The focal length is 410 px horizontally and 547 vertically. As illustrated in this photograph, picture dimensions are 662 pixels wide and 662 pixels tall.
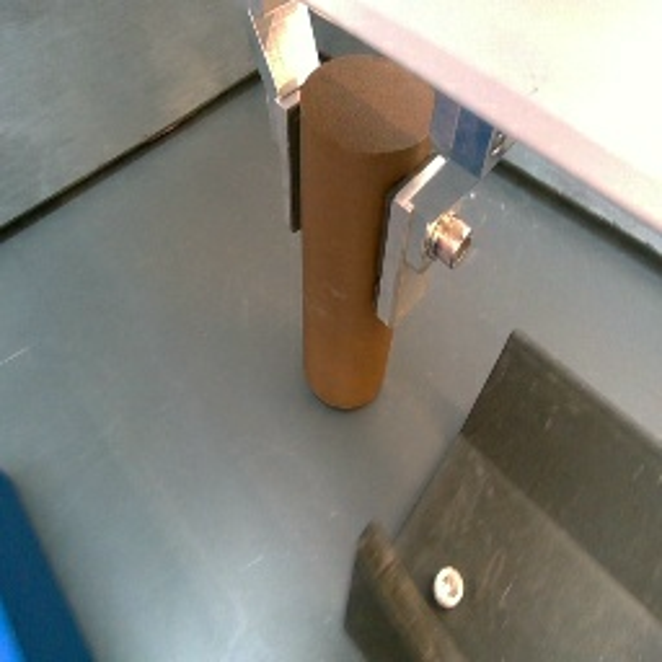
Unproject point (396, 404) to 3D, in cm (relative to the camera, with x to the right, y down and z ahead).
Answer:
(3.5, 2.5, 19.0)

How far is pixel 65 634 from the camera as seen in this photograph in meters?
0.131

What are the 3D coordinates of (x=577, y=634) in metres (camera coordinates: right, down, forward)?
(0.089, 0.079, 0.140)

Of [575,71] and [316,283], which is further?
[316,283]

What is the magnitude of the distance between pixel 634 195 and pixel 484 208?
0.211 metres

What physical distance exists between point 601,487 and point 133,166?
0.295 meters

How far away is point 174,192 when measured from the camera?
0.863ft

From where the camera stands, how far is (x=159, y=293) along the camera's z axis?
22.3 centimetres

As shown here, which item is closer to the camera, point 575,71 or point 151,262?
point 575,71

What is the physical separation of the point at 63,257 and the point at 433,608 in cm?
23.8

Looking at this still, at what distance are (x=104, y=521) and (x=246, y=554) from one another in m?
0.060

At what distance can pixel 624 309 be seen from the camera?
0.717 feet

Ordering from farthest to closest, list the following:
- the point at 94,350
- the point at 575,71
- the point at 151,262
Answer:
the point at 151,262 → the point at 94,350 → the point at 575,71

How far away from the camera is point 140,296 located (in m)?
0.221

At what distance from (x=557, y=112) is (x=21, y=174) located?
287mm

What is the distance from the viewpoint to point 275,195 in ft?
0.859

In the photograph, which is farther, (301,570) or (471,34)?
(301,570)

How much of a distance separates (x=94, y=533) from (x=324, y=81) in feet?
0.513

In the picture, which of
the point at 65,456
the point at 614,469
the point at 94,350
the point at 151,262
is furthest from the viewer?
the point at 151,262

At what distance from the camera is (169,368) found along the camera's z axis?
19.9cm

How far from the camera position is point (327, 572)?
0.156 m

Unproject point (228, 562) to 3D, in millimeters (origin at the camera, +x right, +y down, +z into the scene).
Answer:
(-37, 67, 157)

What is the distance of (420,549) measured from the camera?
154mm
